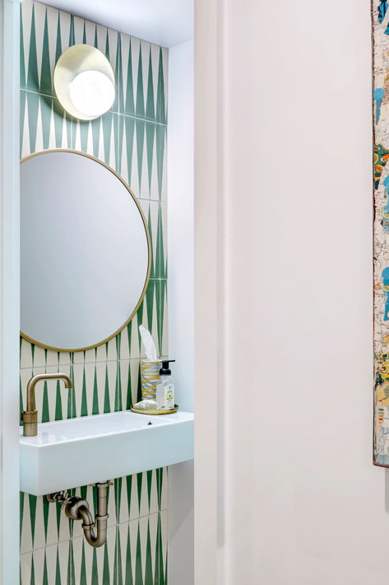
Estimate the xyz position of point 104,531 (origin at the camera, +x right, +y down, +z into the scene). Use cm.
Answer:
(-34, 90, 236)

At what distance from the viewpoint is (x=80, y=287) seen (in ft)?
8.32

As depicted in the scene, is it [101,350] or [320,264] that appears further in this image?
[101,350]

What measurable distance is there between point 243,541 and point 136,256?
182 centimetres

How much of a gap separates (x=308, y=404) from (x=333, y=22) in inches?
22.3

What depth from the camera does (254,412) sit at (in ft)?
3.44

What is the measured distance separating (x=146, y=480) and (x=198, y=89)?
196cm

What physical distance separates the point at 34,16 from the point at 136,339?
1260mm

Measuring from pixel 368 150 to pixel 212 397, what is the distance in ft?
1.52

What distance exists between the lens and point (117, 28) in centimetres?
271

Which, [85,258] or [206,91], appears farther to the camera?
[85,258]

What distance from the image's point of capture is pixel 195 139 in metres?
1.12

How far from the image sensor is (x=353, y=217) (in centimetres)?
94

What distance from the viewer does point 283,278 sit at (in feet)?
3.36

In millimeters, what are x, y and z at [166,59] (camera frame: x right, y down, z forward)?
(-119, -999, 2930)

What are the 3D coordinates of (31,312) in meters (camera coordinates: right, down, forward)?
(-0.59, 0.08, 2.38)

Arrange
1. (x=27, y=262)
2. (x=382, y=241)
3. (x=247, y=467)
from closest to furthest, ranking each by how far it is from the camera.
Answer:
(x=382, y=241)
(x=247, y=467)
(x=27, y=262)

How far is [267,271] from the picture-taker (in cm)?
105

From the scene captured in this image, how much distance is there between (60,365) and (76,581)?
851 mm

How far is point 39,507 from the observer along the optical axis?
2.35 metres

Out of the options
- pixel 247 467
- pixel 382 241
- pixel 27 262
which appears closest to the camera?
pixel 382 241

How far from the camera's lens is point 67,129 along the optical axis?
255cm

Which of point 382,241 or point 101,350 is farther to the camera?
point 101,350
